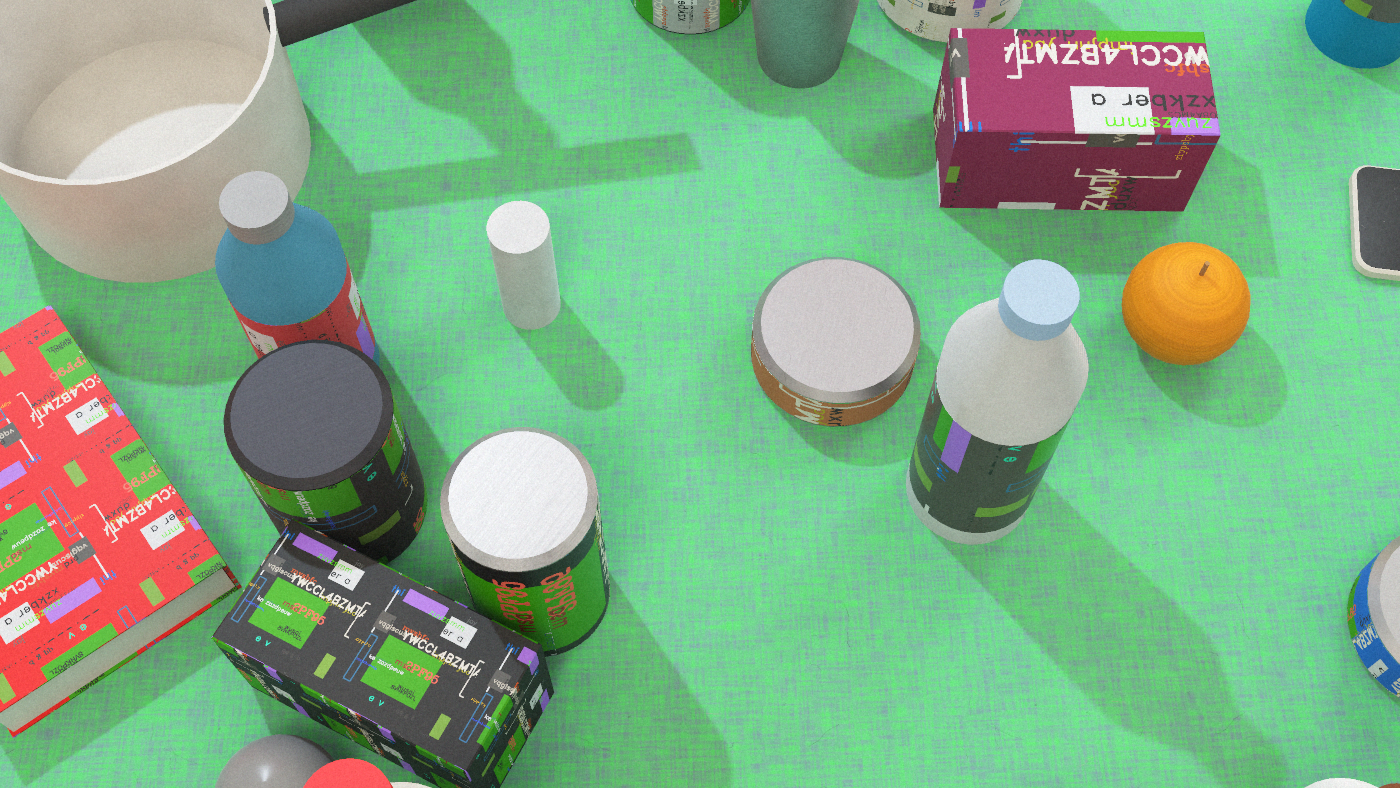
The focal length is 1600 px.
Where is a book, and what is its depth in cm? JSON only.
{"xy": [83, 530], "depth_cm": 75.8}
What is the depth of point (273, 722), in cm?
74.8
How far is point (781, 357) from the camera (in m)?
0.797
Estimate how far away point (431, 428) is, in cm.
81.8
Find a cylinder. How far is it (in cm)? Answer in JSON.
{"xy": [524, 264], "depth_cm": 78.7}
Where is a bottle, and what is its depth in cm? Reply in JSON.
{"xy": [286, 270], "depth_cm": 71.9}
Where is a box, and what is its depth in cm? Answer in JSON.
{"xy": [1073, 119], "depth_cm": 82.0}
